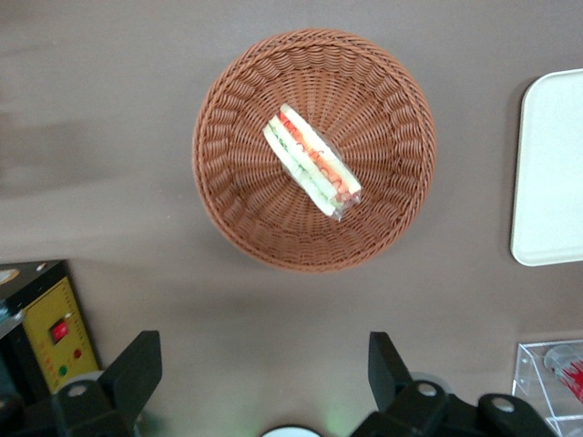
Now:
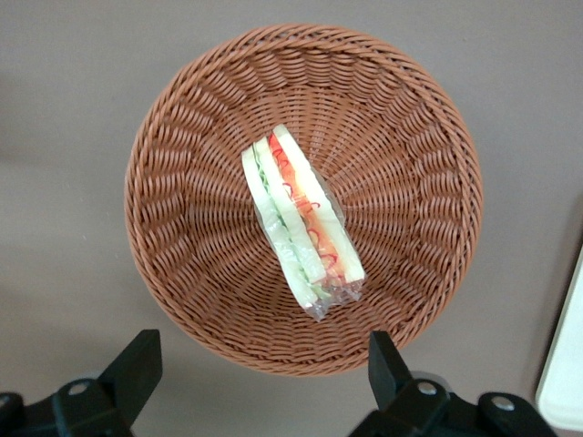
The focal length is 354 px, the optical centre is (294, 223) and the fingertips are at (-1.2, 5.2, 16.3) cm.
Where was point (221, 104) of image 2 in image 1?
[240, 100]
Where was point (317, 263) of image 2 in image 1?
[330, 187]
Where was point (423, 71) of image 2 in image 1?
[371, 43]
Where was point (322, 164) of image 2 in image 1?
[319, 123]
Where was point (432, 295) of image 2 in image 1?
[414, 193]
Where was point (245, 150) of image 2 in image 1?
[264, 127]
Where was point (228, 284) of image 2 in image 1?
[275, 223]
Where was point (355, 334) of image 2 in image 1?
[370, 234]
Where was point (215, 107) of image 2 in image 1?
[236, 103]
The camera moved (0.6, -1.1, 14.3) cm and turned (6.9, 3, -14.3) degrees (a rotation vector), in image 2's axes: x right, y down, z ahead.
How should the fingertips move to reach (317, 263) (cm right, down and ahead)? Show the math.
In image 1: (330, 187)
Lens distortion: small
Without the rotation = (330, 187) rotated by (-6.9, -3, 14.3) degrees = (314, 237)
Parallax in y = 237 - 263 = -26 px
Pixels from centre = 237 - 223 = 14 px
Depth = (focal length × move down - pixels from centre × move ahead) / parallax = (354 × (-1.1) - 14 × 14.3) / (-26) = (-389.4 - 200.2) / (-26) = -589.6 / (-26) = 22.7 cm
Right of the camera = (x - centre x) × depth / focal length = (317 - 294) × 22.7 / 354 = 1.5 cm
Down from the camera = (y - centre y) × depth / focal length = (263 - 223) × 22.7 / 354 = 2.6 cm
From the fingertips = (right, down, depth) - fingertips = (1.5, 2.6, 22.7) - (-1.2, 5.2, 16.3) = (2.7, -2.6, 6.4) cm
Between the fingers? no
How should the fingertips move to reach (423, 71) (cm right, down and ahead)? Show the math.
In image 1: (371, 43)
Lens distortion: small
Without the rotation = (371, 43) rotated by (-6.9, -3, 14.3) degrees = (383, 116)
Parallax in y = 116 - 71 = 45 px
Pixels from centre = 116 - 223 = -107 px
Depth = (focal length × move down - pixels from centre × move ahead) / parallax = (354 × (-1.1) - (-107) × 14.3) / 45 = (-389.4 - (-1530.1)) / 45 = 1140.7 / 45 = 25.3 cm
Right of the camera = (x - centre x) × depth / focal length = (423 - 294) × 25.3 / 354 = 9.2 cm
Down from the camera = (y - centre y) × depth / focal length = (71 - 223) × 25.3 / 354 = -10.9 cm
From the fingertips = (right, down, depth) - fingertips = (9.2, -10.9, 25.3) - (-1.2, 5.2, 16.3) = (10.4, -16.1, 9.0) cm
Between the fingers? no
